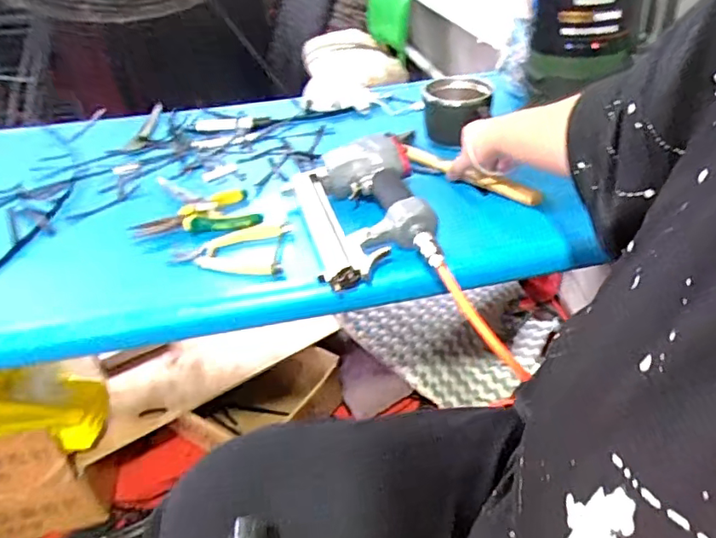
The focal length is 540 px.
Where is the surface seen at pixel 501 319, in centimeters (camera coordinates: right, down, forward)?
(31.7, 11.0, 115.6)

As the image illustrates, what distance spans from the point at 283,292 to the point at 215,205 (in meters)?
0.19

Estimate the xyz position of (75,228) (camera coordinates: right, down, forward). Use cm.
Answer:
(-35.6, -5.2, 70.7)

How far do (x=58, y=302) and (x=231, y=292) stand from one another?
6.81 inches

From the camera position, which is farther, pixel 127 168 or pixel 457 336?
pixel 457 336

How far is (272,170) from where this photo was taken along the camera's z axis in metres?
0.81

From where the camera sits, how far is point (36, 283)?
23.40 inches

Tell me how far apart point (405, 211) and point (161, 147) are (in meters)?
0.51

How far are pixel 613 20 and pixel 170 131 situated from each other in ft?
2.33

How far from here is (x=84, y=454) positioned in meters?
0.87

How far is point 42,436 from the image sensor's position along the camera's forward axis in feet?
2.66

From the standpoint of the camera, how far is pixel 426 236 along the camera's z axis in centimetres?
56.1

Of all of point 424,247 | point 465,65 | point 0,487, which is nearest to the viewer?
point 424,247

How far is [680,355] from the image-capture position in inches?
6.54

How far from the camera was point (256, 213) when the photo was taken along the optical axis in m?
0.69

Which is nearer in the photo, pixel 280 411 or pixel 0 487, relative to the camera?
pixel 0 487

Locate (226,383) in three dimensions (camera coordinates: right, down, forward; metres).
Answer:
(-0.236, 0.206, 0.987)

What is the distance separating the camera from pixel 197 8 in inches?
44.77

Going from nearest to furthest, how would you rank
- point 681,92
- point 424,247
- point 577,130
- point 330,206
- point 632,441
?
1. point 632,441
2. point 681,92
3. point 577,130
4. point 424,247
5. point 330,206

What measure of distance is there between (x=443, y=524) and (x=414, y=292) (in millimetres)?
275

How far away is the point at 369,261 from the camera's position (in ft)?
1.89

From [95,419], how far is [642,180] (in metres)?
0.85

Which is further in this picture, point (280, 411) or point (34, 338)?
point (280, 411)
